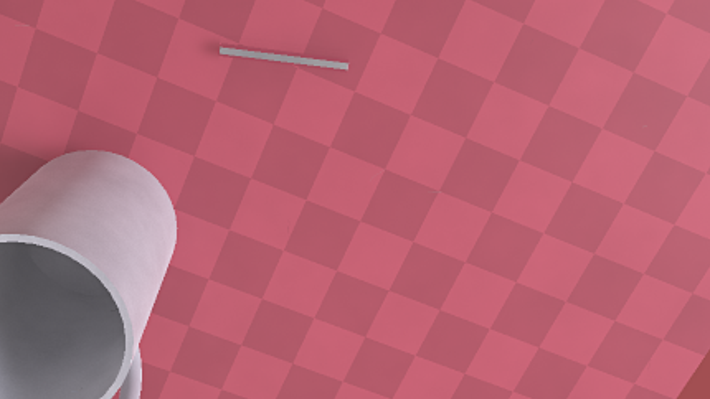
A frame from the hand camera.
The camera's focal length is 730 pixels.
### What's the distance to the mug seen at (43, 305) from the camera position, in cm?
Looks like 35.6 centimetres.

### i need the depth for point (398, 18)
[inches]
Its depth is about 13.9 inches.

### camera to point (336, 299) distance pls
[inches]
About 15.8 inches from the camera.

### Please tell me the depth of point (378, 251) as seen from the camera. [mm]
393 millimetres, roughly.

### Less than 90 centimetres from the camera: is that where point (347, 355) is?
Yes

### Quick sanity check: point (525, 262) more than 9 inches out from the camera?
Yes

